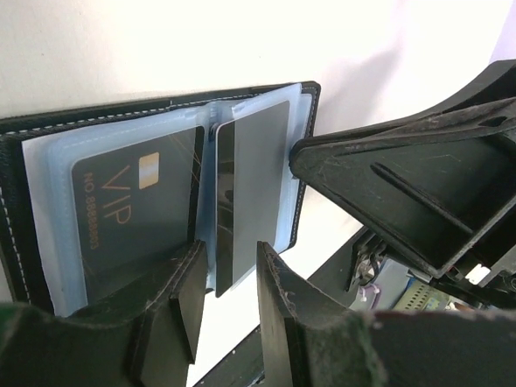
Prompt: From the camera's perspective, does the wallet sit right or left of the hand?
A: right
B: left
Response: B: left

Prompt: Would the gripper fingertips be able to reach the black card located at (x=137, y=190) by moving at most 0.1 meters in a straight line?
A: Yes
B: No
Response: A: Yes

